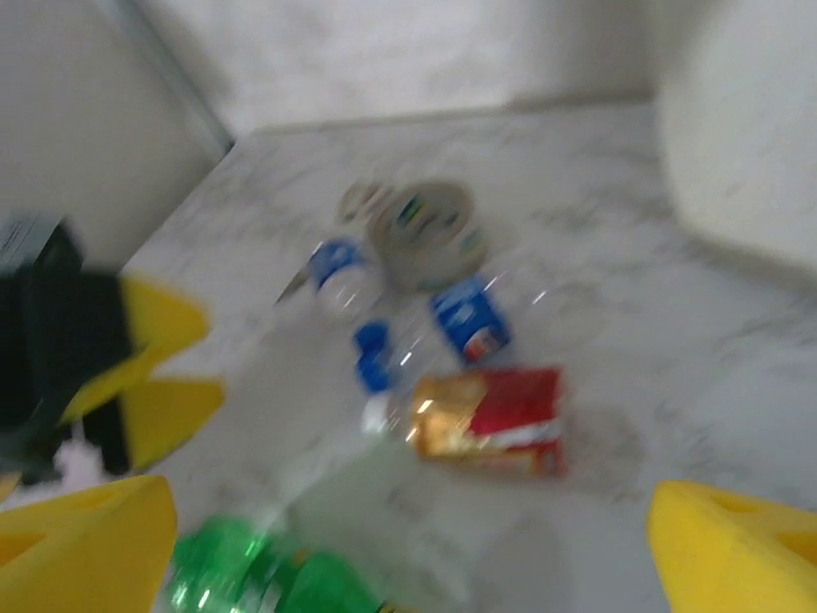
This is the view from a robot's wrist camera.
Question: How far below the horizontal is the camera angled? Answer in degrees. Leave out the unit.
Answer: 45

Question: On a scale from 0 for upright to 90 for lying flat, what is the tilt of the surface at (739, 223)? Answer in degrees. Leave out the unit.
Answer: 5

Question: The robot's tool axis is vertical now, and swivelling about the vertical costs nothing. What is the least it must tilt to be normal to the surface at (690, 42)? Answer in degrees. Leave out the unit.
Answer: 85

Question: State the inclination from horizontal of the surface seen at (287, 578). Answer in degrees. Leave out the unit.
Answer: 14

